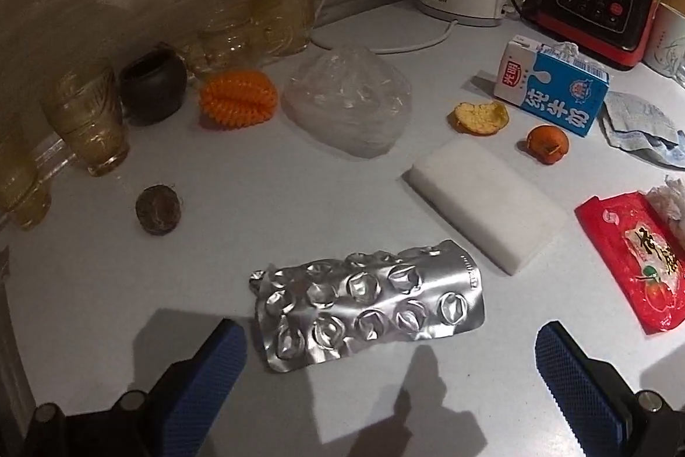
Distance of the crumpled foil blister pack from the lens, in centimeters? Just the number. 17.6
The white foam block or the milk carton: which one is farther away from the camera? milk carton
Determine the distance from the milk carton at (558, 91) to the white table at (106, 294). (Unit: centimeters) Just the number. 40.6
What's the physical length of the crumpled foil blister pack, in centimeters? Just the number. 12.1
Distance of the red snack wrapper from the lens, in centimeters? Just the number. 21.4
